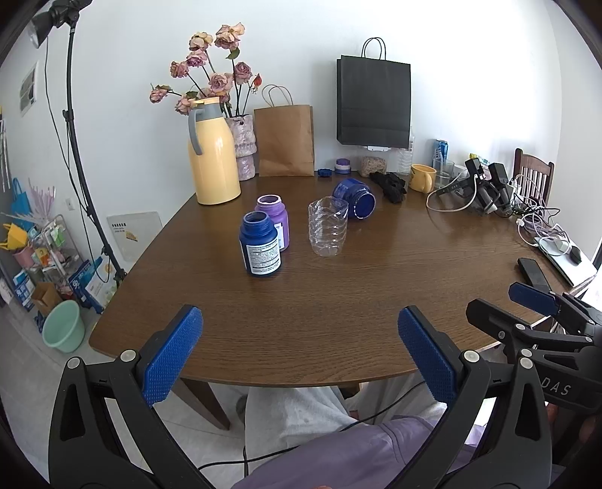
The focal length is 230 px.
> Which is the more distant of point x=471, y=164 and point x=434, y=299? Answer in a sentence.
Point x=471, y=164 is further.
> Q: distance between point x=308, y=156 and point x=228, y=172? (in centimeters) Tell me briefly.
Around 31.5 cm.
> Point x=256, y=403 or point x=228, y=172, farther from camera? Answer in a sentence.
Point x=228, y=172, it's more distant.
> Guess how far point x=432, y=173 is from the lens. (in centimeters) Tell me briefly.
65.5 cm from the camera.
